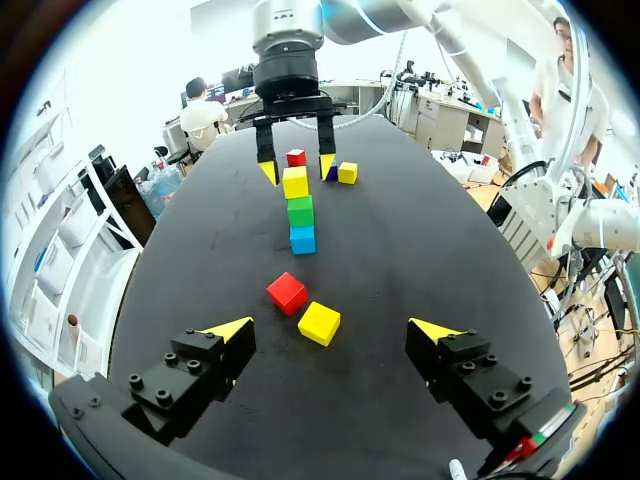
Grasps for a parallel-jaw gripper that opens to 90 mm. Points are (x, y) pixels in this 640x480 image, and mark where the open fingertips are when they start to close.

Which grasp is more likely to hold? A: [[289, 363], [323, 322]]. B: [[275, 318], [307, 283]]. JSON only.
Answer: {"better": "B", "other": "misses"}

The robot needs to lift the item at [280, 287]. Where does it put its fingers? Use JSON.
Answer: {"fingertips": [[273, 325], [308, 276]]}

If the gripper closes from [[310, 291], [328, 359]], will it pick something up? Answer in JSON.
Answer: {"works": false, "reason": "blocked"}

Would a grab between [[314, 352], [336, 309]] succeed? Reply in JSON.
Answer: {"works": true}

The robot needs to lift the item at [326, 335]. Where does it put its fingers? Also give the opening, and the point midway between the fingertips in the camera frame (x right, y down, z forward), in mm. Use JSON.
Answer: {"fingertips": [[298, 316], [344, 338]], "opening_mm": 54, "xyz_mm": [-9, 87, 208]}

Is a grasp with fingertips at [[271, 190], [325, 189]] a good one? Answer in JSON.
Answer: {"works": true}

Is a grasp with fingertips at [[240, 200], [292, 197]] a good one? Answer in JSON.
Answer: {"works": false, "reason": "finger_hits_object"}

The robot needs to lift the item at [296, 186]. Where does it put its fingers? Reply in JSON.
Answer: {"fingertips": [[280, 199], [315, 194]]}

